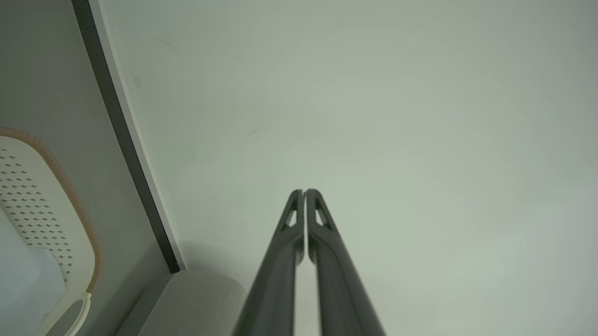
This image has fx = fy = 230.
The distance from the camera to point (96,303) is 54 cm.
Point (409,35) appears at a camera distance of 50 cm.
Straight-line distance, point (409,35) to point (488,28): 18 cm.
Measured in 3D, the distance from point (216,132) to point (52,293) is 45 cm.
